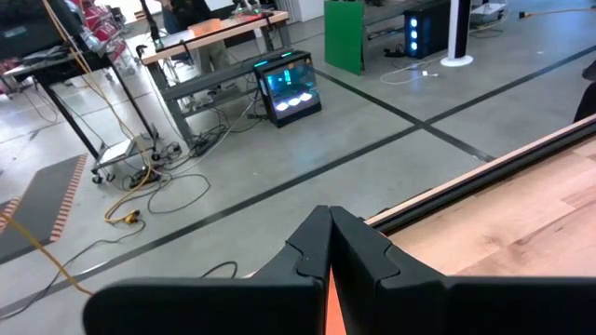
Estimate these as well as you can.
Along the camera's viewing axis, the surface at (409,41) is 11.0 ft out.
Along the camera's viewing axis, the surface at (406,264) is 0.2 ft out.
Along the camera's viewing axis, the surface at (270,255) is 5.2 ft out.
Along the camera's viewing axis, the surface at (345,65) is 11.6 ft out.
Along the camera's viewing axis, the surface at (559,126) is 6.2 ft out.
